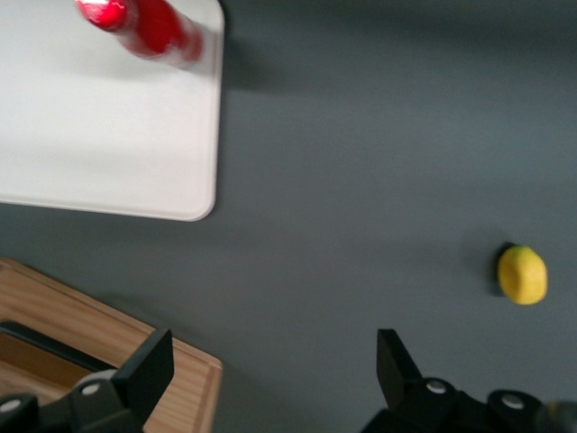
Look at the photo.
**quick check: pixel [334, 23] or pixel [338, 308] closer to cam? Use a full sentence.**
Measured from the camera, the closer of pixel [334, 23] and pixel [338, 308] is pixel [334, 23].

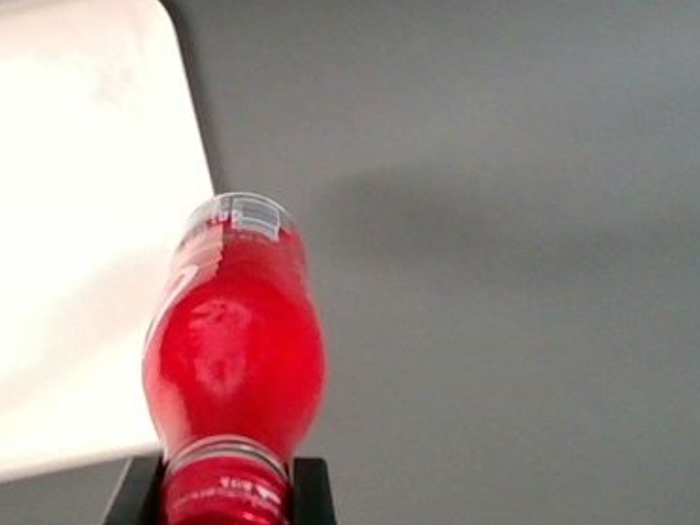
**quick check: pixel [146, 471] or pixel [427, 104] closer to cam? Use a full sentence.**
Measured from the camera, the closer of pixel [146, 471] and pixel [427, 104] is pixel [146, 471].

